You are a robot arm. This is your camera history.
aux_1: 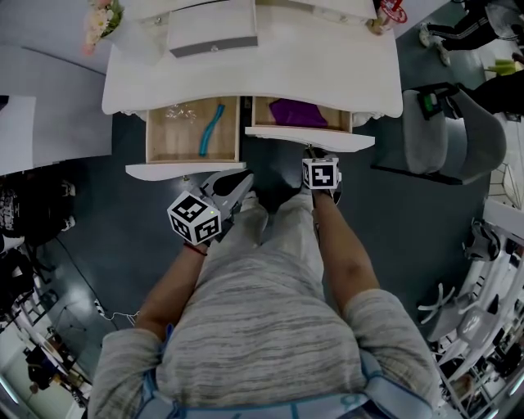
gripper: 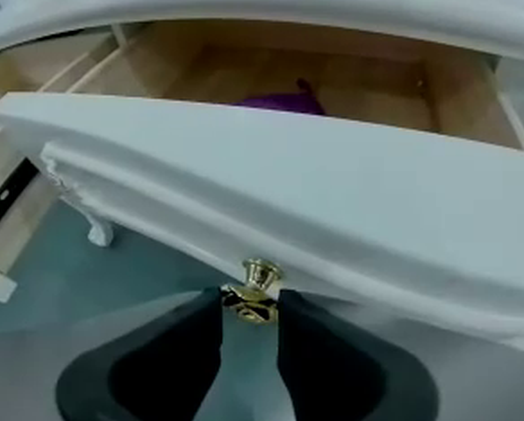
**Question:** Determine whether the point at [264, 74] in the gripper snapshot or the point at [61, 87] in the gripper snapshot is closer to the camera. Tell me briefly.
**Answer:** the point at [61, 87] in the gripper snapshot

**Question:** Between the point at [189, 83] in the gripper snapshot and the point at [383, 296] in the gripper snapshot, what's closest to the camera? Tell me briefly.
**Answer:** That's the point at [383, 296] in the gripper snapshot.

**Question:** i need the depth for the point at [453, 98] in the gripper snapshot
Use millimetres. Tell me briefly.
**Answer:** 192mm.

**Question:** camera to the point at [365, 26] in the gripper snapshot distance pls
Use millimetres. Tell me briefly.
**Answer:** Around 118mm.

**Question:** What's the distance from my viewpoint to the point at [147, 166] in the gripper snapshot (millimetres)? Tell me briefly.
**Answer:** It's about 111mm away.

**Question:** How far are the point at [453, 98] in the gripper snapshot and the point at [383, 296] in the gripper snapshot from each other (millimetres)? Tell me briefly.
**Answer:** Estimated: 192mm.

